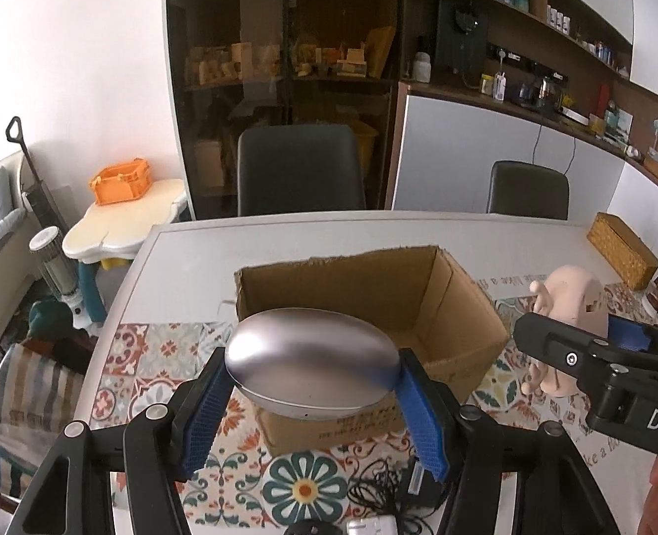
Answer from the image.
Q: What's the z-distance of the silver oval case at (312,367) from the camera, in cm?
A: 9.2 cm
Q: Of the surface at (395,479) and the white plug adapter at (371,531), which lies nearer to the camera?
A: the white plug adapter at (371,531)
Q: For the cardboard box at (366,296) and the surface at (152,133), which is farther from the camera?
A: the surface at (152,133)
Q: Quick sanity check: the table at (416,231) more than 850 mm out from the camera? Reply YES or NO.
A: NO
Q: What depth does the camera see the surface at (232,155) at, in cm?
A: 118.7 cm
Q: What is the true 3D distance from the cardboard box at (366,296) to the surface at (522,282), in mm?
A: 391 mm
